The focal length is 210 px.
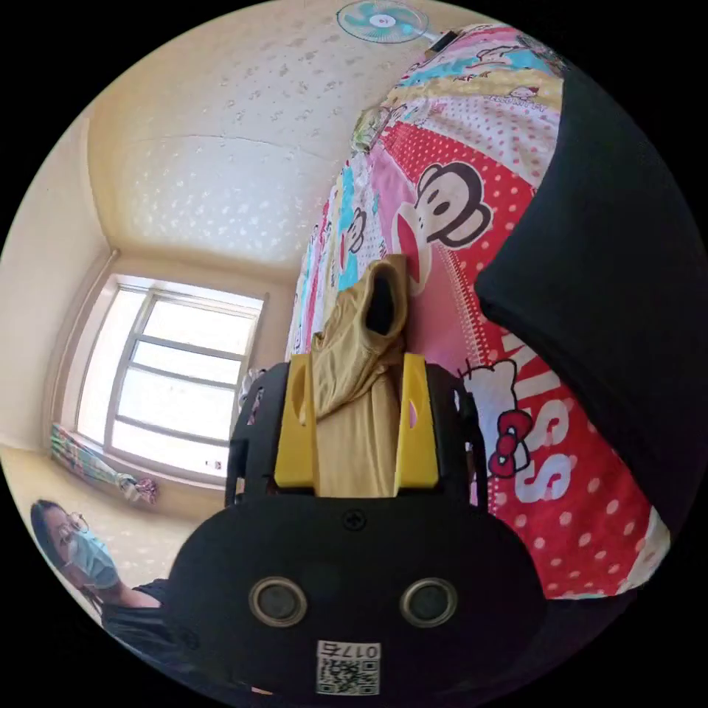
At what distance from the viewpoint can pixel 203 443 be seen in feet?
4.181

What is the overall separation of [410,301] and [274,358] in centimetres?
156.6

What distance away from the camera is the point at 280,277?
1.786 m

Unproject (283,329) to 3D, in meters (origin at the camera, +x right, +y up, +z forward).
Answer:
(-0.587, 0.263, 1.703)

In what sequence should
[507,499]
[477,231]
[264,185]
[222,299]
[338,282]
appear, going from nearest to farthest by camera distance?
[507,499] < [477,231] < [338,282] < [264,185] < [222,299]

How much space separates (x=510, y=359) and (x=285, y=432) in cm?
12.3

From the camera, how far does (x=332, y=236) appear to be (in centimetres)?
68.4

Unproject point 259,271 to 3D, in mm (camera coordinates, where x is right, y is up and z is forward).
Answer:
(-849, 819, 1695)

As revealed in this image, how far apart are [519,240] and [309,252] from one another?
1472mm

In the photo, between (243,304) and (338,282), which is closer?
(338,282)

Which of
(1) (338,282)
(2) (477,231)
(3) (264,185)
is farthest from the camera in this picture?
(3) (264,185)

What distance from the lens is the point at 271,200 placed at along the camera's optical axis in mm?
1084

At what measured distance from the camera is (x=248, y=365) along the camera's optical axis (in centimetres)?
153.7

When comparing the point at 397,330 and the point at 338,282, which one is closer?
the point at 397,330

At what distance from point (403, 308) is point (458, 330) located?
0.058 m

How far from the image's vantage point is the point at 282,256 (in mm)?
1561

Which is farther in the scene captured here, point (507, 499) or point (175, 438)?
point (175, 438)

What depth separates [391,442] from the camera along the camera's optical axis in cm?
17.3

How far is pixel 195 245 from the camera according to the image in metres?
1.317

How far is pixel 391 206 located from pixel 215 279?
6.158 feet

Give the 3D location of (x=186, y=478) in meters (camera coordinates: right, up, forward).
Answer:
(-1.225, -0.876, 1.085)

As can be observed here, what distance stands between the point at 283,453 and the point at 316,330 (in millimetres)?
546

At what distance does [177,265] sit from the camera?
1417 mm
